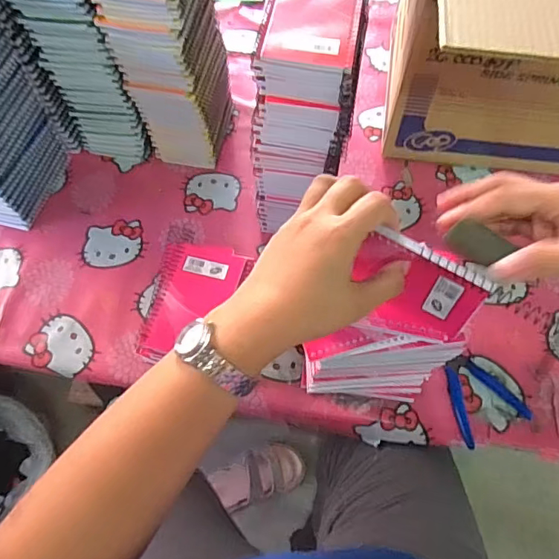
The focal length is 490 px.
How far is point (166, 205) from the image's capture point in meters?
0.700

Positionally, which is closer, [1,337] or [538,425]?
[538,425]

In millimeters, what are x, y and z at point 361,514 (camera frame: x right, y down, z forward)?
(94, 266, 565)

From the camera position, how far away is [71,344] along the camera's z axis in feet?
1.997

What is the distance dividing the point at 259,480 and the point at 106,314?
693 mm

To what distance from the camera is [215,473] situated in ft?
3.736

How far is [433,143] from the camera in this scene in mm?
680

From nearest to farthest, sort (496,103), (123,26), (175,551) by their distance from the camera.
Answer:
(123,26) → (496,103) → (175,551)

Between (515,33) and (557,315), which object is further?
(557,315)

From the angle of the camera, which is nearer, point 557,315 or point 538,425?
point 538,425

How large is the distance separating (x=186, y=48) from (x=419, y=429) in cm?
50.7

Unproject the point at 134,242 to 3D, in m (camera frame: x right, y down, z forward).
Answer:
(-0.198, -0.051, 0.675)

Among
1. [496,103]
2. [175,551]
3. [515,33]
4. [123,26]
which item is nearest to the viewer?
[515,33]

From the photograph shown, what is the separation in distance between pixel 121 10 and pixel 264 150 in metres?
0.209

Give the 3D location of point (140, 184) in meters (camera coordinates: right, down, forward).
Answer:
(-0.204, -0.140, 0.722)

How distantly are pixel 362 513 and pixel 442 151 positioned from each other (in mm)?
486

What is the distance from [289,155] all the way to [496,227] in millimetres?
236

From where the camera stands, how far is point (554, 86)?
0.567 meters

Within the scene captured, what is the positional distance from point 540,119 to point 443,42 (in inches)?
11.96

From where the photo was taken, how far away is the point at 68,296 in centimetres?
63.9

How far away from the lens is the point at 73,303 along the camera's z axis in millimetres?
636

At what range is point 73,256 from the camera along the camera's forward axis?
663mm

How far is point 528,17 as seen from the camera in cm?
41.2
